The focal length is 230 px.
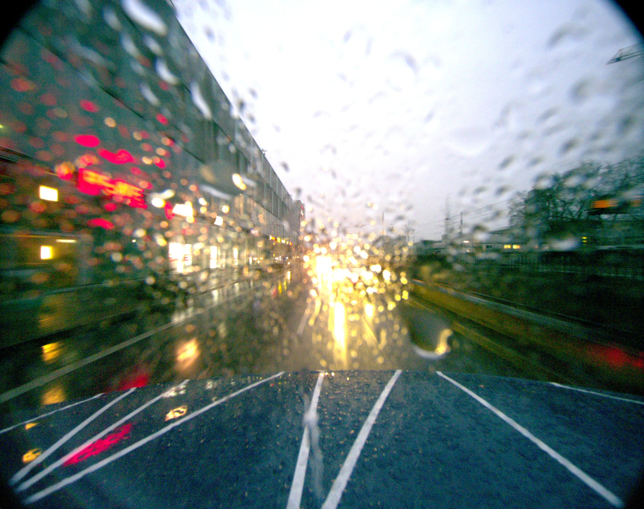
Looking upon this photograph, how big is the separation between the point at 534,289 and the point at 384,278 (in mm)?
6088

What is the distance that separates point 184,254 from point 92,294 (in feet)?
23.1

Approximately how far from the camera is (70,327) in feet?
17.9

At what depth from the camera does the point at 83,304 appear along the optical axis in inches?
301

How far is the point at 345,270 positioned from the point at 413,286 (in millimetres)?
3576

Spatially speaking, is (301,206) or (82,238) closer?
(82,238)

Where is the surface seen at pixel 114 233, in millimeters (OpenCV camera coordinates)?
(-10261, -1175, 11137)

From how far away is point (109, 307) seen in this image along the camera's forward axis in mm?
7501

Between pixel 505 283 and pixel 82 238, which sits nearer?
pixel 82 238

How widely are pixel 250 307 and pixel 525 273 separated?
14.2 meters

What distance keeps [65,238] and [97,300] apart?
2955 mm

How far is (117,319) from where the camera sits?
20.2ft

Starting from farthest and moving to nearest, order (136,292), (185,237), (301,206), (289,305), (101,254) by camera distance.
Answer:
(301,206), (185,237), (101,254), (136,292), (289,305)

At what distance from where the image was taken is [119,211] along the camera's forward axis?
37.0 ft

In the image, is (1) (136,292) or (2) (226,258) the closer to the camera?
(1) (136,292)

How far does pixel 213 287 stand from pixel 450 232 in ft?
60.1

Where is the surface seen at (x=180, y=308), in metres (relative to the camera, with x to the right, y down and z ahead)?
(-5.82, 2.09, 9.21)

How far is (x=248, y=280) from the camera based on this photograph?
1596 centimetres

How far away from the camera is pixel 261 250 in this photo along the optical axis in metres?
34.7

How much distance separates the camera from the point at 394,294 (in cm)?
850

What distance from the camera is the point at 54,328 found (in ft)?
17.3

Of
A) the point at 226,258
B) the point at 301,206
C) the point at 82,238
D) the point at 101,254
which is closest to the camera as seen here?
the point at 82,238

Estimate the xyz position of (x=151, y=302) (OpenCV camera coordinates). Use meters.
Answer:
(-6.41, 1.71, 8.47)
